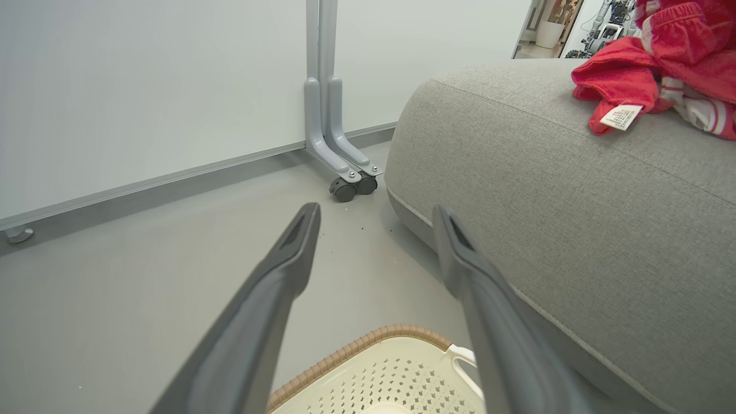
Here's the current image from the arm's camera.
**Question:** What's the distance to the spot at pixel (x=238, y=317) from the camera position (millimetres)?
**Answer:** Roughly 63 mm.

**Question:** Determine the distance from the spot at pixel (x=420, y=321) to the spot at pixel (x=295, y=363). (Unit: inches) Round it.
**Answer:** Roughly 8 in.

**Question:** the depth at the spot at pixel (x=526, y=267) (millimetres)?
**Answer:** Roughly 358 mm.

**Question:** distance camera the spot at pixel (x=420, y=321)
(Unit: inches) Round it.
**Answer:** Roughly 18 in.

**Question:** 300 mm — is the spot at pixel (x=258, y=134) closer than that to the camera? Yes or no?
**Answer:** No.

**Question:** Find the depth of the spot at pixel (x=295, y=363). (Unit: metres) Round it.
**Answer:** Roughly 0.38 m.

